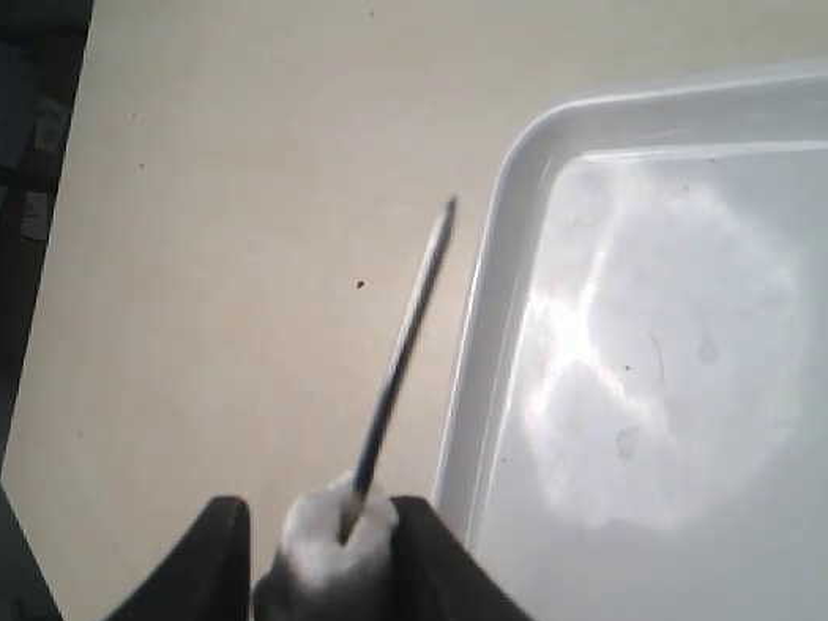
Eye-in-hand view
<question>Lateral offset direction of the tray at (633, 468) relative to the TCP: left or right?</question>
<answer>Right</answer>
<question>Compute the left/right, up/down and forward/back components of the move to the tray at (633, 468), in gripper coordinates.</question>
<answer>Right: 0.089 meters / down: 0.037 meters / forward: 0.091 meters</answer>
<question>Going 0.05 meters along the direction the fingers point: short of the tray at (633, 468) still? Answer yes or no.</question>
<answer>Yes</answer>
